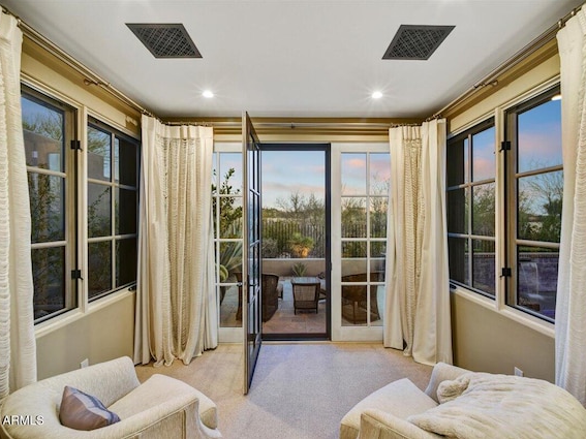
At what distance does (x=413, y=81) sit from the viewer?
218cm

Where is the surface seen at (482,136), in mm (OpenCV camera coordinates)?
(1668, -729, 2331)

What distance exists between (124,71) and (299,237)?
2.35m

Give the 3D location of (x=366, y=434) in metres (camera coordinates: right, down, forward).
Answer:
(0.30, 0.89, 1.10)

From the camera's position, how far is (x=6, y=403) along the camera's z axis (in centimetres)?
117

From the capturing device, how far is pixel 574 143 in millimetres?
1336

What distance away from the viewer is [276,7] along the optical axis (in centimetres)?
143

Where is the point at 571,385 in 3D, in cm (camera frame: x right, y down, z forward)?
(136, 81, 128)

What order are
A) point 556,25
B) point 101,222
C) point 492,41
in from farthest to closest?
point 101,222 → point 492,41 → point 556,25

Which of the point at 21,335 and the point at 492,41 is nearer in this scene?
the point at 21,335

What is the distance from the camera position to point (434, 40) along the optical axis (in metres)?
1.68

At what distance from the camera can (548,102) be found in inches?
67.8

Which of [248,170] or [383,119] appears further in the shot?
[383,119]

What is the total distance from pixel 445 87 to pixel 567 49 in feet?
3.11

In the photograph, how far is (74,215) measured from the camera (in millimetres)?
2093

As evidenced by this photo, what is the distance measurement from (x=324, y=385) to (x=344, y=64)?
2573 millimetres

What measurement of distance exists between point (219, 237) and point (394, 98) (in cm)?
228

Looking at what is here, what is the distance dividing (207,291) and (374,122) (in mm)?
2591

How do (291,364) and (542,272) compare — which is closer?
(542,272)

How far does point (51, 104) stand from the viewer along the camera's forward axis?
1.93 meters

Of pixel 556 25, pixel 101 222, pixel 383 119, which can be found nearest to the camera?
pixel 556 25

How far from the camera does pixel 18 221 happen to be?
4.73 ft

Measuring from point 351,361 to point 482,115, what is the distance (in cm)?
255
